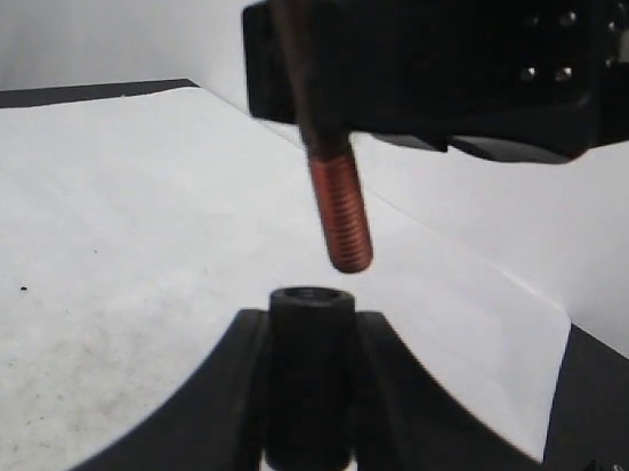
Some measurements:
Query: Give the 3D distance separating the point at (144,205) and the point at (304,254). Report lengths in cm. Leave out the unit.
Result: 16.2
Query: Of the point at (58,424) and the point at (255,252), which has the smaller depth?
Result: point at (58,424)
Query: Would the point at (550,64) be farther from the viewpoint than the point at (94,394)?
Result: no
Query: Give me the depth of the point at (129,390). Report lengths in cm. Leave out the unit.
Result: 35.7
